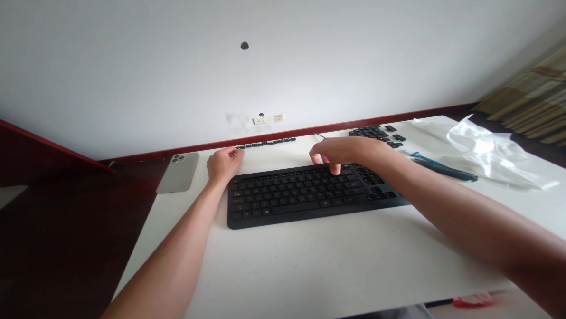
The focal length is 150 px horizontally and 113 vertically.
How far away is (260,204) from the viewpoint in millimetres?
301

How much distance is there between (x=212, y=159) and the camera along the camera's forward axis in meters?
0.343

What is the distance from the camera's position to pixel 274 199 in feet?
1.008

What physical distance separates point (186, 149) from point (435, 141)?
1.776 meters

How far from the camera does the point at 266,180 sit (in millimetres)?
335

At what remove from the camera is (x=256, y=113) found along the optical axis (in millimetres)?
1215

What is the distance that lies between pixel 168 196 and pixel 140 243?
0.391 feet

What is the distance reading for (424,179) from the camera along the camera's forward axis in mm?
220

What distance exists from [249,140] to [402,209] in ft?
4.936

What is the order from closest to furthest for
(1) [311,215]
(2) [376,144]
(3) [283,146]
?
(2) [376,144], (1) [311,215], (3) [283,146]

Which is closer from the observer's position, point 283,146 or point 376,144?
point 376,144

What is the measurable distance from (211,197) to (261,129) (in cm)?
111.0

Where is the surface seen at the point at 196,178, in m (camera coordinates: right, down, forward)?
(-0.233, 0.066, 0.378)

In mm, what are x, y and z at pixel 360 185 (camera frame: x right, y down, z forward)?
(162, 71, 330)

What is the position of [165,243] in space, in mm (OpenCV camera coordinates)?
(-185, 173, 220)

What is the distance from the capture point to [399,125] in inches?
19.26

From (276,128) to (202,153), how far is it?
0.981 meters

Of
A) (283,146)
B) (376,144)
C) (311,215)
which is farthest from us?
(283,146)

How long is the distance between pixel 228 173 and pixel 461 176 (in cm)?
50.3

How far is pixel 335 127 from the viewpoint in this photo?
1528 millimetres

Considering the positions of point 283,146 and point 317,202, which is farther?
point 283,146

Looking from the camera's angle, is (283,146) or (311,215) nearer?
(311,215)

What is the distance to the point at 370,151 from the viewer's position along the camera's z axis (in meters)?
0.227
